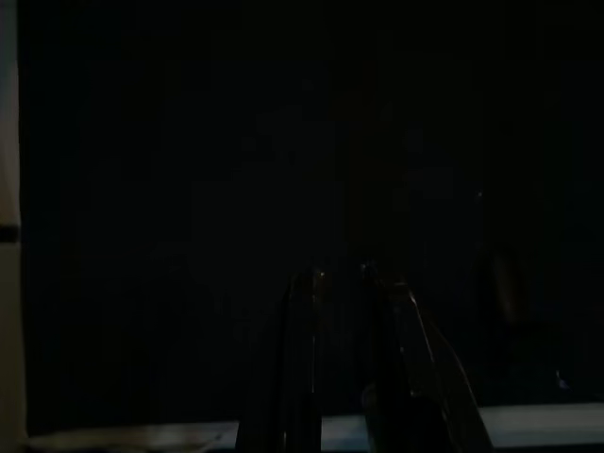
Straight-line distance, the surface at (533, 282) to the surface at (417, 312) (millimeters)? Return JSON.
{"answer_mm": 518}

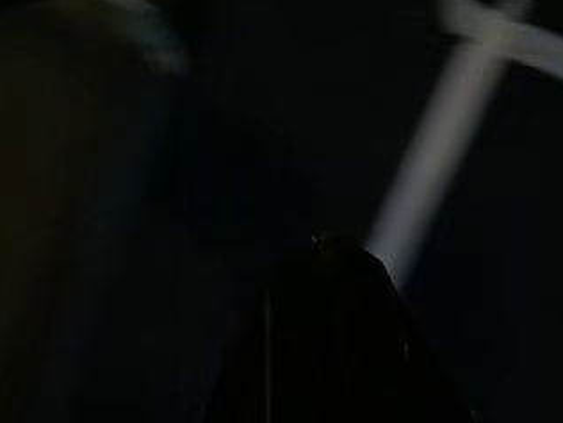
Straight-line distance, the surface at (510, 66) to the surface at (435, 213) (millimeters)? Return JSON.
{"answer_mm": 145}

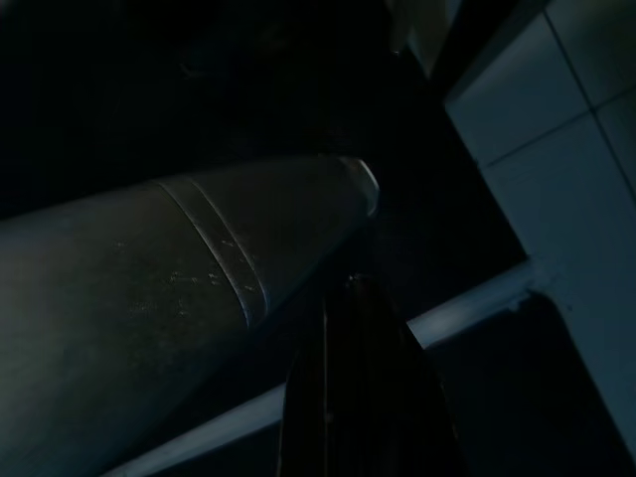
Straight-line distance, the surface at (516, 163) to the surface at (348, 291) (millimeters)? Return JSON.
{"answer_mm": 632}

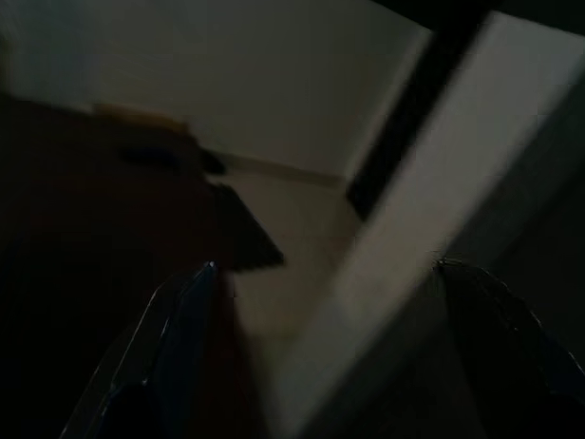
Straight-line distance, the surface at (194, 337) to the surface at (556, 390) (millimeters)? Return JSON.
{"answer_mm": 74}

